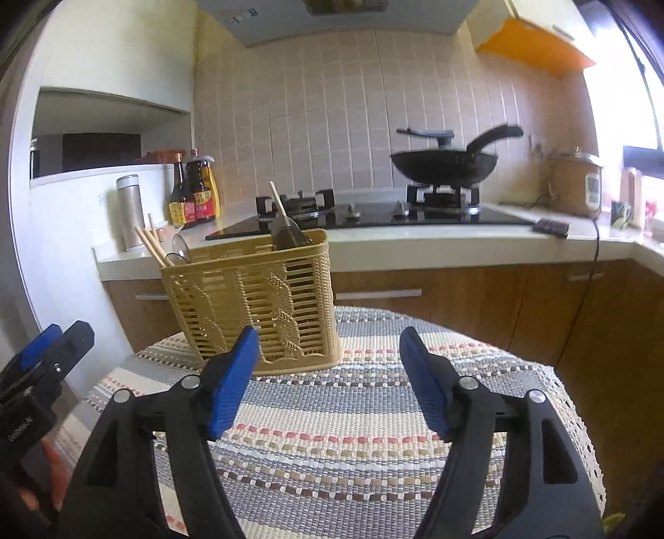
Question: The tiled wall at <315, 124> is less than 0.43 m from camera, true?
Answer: No.

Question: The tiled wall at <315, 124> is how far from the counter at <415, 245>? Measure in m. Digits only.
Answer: 0.731

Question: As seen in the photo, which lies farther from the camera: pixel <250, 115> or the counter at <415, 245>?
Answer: pixel <250, 115>

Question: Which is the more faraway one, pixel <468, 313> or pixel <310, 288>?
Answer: pixel <468, 313>

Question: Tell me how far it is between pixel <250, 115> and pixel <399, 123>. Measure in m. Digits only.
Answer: 0.588

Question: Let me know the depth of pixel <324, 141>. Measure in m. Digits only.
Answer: 0.879

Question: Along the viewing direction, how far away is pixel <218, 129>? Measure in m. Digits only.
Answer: 0.883

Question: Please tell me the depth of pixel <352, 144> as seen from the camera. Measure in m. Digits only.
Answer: 0.874

